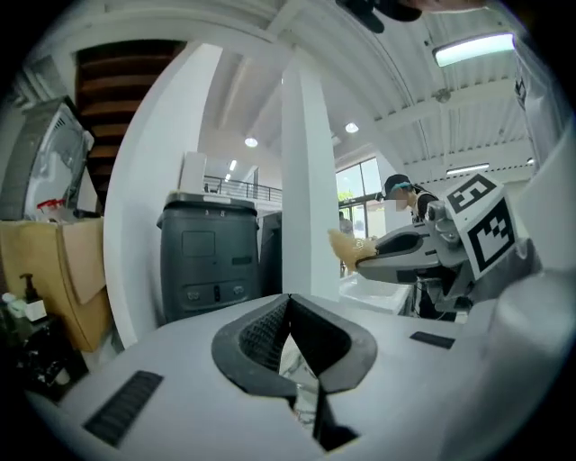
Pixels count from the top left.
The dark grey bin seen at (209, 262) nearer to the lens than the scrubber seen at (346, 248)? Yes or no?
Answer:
No.
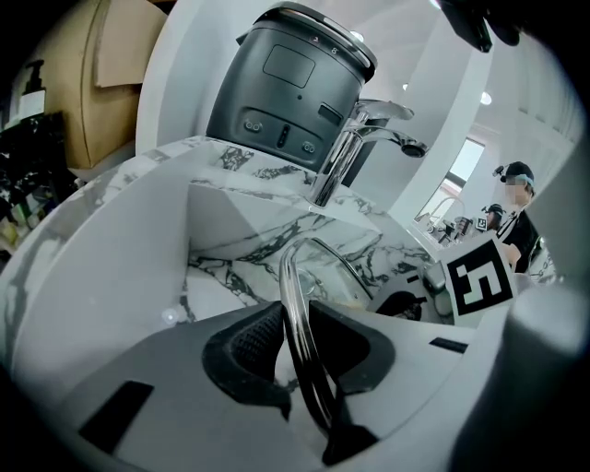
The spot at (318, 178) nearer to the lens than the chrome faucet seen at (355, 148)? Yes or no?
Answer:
No.
